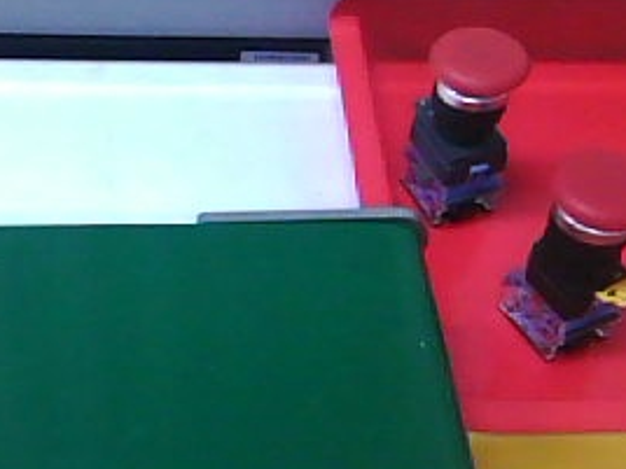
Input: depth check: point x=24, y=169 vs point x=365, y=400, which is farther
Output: point x=24, y=169
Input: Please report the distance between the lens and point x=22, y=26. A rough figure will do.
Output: Somewhere near 55cm.
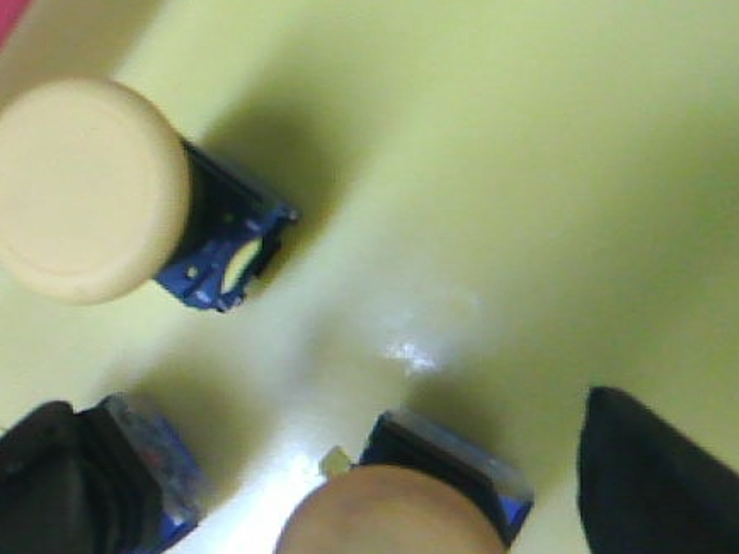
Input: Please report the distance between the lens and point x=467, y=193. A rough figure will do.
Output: Somewhere near 20cm.
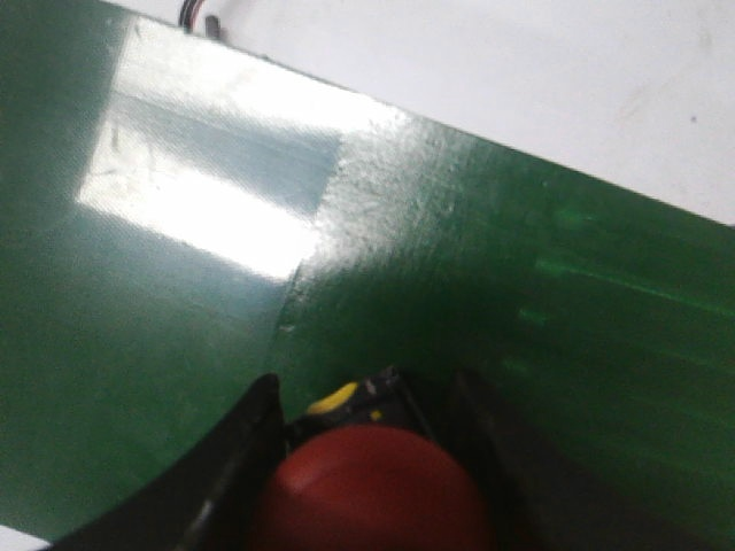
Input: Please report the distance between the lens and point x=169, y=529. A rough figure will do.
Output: Somewhere near 6cm.
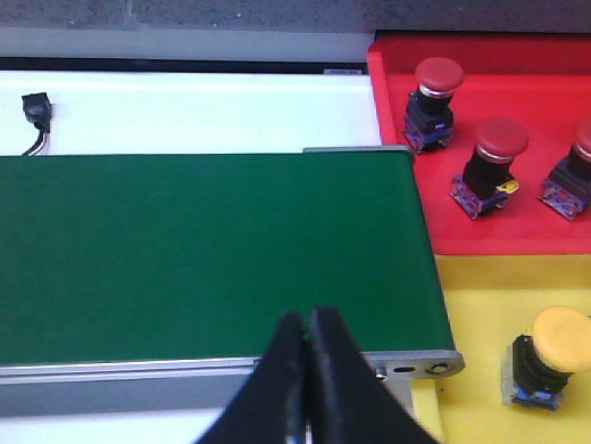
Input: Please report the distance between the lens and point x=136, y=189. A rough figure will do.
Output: Somewhere near 37cm.
